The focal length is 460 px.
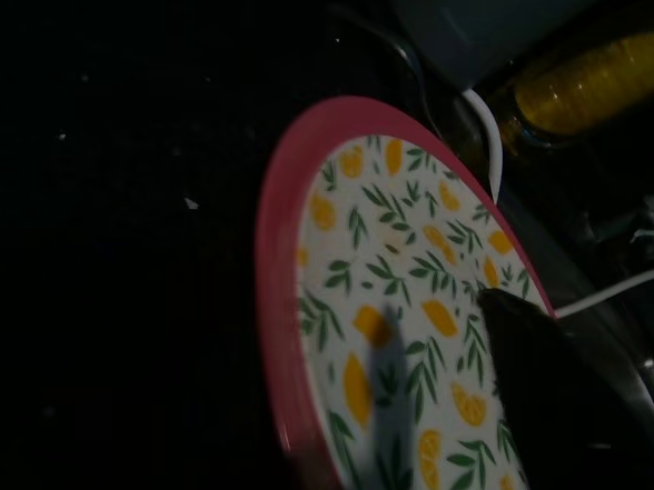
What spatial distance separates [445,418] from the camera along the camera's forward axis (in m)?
0.134

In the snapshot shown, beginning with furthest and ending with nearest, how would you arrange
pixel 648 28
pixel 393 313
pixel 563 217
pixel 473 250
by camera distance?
pixel 563 217 → pixel 648 28 → pixel 473 250 → pixel 393 313

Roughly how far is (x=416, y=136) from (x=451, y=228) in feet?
0.144

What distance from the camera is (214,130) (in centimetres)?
13.6

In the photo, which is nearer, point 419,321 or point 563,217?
point 419,321

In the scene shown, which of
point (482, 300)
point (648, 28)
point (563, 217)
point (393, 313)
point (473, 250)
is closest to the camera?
point (482, 300)

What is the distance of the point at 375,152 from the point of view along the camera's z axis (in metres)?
0.167

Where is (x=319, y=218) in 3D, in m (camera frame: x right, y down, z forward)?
(-0.002, -0.007, 0.127)

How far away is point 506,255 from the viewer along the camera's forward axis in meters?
0.232

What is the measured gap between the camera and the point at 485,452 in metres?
0.143

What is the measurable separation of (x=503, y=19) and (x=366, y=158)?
0.694ft

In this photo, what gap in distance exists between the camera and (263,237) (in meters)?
0.093

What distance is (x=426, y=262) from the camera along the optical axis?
0.575 feet

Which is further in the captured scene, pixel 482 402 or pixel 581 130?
pixel 581 130

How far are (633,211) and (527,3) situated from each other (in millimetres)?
329

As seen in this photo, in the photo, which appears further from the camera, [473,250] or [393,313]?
[473,250]

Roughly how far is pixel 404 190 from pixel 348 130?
0.044 m

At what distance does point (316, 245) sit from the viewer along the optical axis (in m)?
0.120

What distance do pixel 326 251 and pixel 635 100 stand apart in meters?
0.397

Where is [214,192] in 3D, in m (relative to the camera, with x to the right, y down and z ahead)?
(-0.030, -0.014, 0.121)

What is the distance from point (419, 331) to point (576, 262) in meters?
0.441

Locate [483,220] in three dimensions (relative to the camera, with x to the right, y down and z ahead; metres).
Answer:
(0.077, -0.012, 0.226)

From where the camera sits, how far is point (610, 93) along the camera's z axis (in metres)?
0.387
